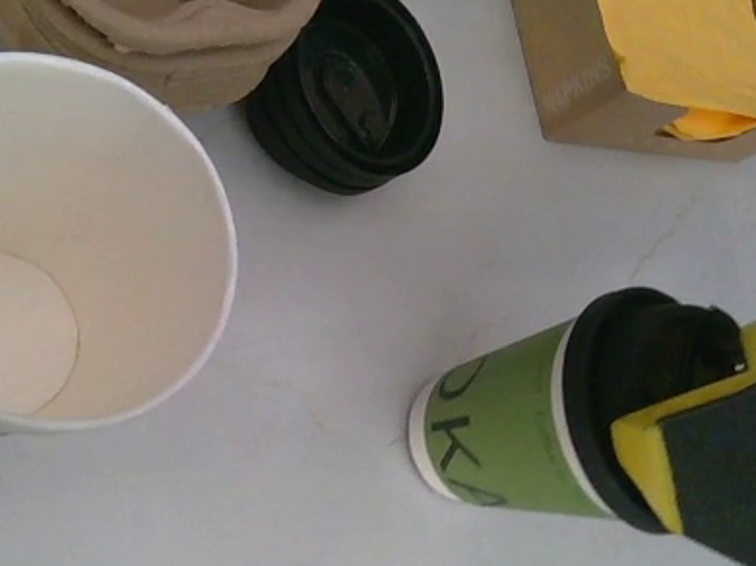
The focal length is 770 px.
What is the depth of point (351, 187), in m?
0.34
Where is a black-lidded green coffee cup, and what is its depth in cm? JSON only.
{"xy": [512, 429], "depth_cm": 28.4}
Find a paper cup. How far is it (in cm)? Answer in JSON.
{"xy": [33, 227], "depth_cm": 25.0}
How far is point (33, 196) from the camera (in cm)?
23.1
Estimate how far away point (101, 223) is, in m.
0.23
